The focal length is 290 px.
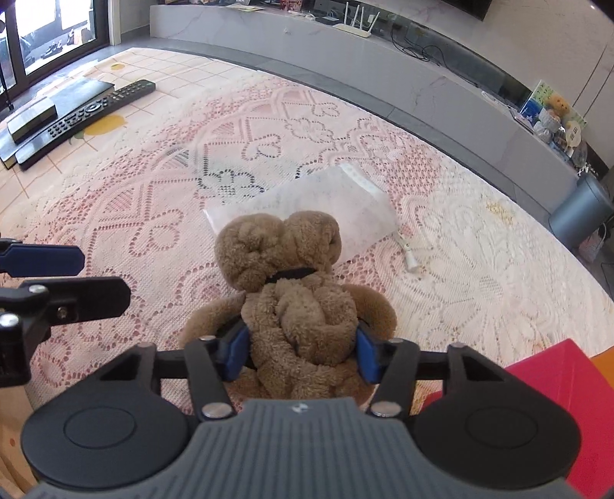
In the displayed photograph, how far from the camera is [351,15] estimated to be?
117.5 cm

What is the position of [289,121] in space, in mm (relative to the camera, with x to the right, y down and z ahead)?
(-17, -161, 312)

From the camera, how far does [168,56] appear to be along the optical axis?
40.1 centimetres

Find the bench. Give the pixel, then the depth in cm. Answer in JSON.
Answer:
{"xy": [480, 269], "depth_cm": 24.7}

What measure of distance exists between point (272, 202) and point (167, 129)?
160 mm

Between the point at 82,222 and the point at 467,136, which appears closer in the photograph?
the point at 82,222

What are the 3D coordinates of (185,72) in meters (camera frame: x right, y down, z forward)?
(-0.189, -0.297, 0.359)

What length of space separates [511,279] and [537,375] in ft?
0.669

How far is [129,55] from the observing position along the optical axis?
15.66 inches

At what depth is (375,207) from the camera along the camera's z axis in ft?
0.742

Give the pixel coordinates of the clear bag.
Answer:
(326, 200)

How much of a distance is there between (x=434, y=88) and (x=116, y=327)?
5.090 ft

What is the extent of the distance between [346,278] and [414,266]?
62mm

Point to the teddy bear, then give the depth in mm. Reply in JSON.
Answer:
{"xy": [296, 299], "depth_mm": 127}

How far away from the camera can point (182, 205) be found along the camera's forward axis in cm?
21.9

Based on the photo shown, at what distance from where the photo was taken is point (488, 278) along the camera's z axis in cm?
24.2

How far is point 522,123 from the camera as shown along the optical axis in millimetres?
1050

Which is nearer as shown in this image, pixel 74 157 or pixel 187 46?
pixel 74 157

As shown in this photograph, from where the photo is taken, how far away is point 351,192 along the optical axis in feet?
0.769

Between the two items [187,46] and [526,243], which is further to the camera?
[187,46]
